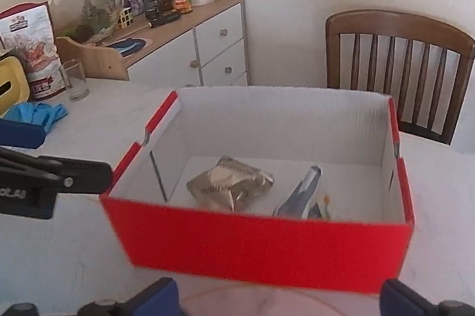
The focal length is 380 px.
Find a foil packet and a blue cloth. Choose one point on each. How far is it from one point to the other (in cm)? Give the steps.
Foil packet: at (231, 185), depth ≈ 41.8 cm
Blue cloth: at (42, 114), depth ≈ 62.0 cm
Offset across the image ≈ 43.7 cm
Depth offset = 62.0 - 41.8 = 20.2 cm
Total distance = √(offset across the image² + depth offset²) = √(43.7² + 20.2²) = 48.1 cm
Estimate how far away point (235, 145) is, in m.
0.51
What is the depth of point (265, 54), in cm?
130.5
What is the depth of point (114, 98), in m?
0.70
